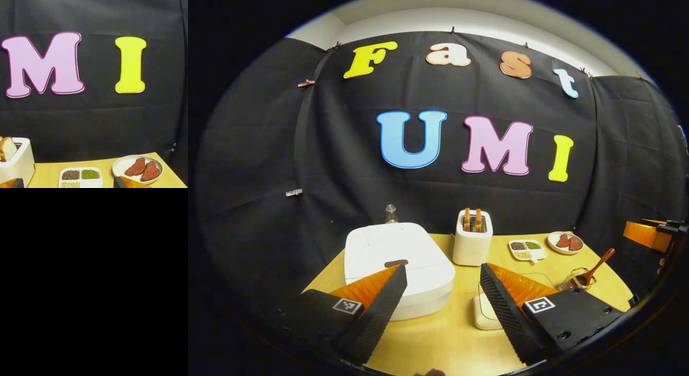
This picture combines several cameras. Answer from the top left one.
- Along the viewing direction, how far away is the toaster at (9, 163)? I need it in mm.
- 462 millimeters
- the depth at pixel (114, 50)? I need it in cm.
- 83.9 centimeters
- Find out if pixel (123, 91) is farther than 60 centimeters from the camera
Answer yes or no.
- Yes
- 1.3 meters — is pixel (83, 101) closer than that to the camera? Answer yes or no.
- Yes
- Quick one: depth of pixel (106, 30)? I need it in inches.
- 32.1 inches
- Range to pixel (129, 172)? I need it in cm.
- 61.4 centimeters
